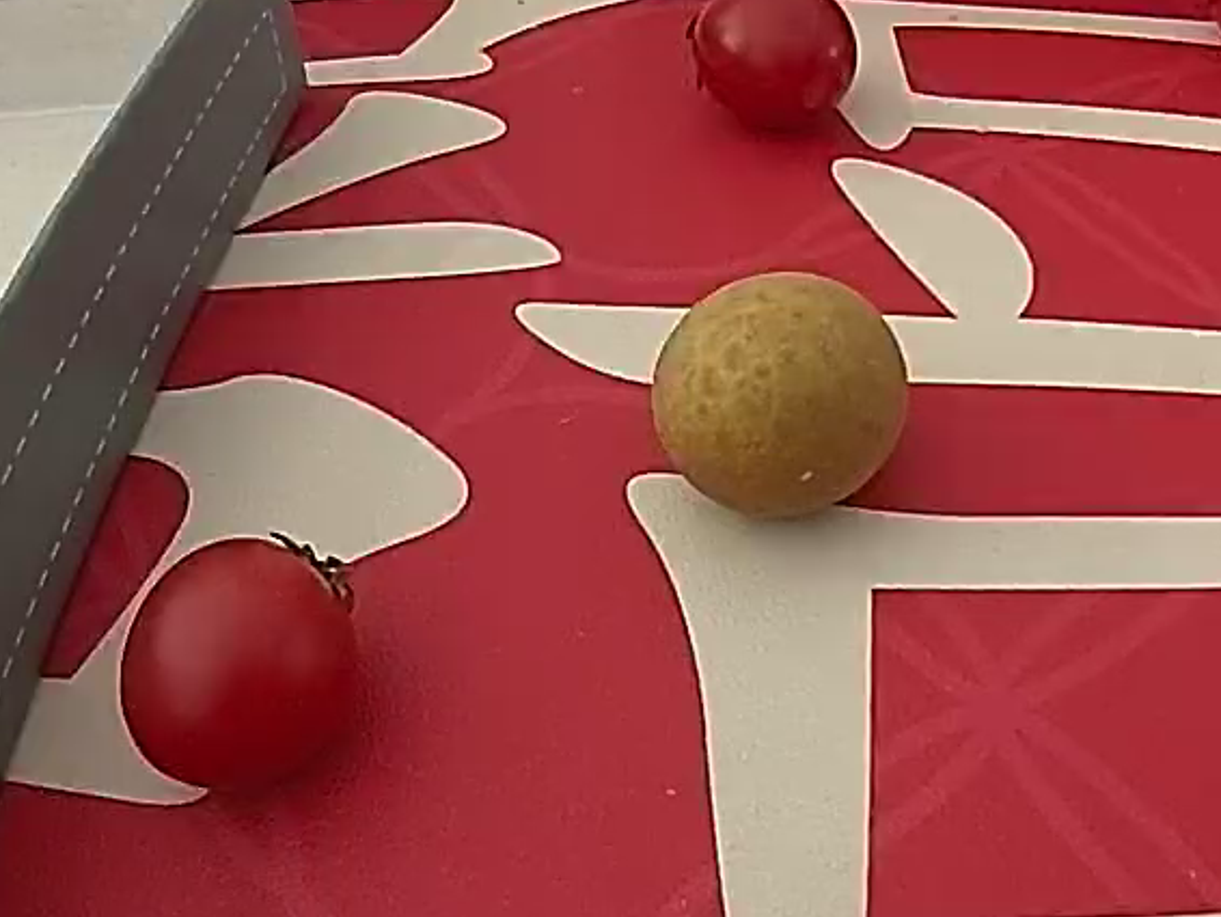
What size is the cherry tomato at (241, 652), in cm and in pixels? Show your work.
Real span ≈ 2.4 cm
Edges: (241, 538), (241, 788)
Span in the image = 788 − 538 = 250 px
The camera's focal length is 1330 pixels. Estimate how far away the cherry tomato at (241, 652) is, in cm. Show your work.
Depth = focal length × real span ÷ span in the image = 1330 × 2.4 ÷ 250 = 12.8 cm
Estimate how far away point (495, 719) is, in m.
0.132
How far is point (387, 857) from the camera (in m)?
0.123
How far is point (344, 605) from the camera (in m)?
0.127
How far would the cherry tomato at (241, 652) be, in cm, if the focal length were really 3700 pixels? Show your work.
Depth = focal length × real span ÷ span in the image = 3700 × 2.4 ÷ 250 = 35.5 cm
